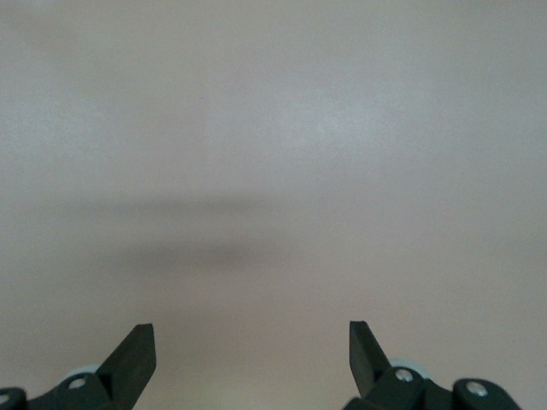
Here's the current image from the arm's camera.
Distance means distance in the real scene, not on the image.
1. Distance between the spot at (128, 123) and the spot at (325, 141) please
0.353 meters
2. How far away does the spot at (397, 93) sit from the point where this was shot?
0.580 meters
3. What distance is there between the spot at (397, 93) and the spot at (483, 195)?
0.247 meters
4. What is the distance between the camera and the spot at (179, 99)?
0.583 meters
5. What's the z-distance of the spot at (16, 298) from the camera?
0.634 meters
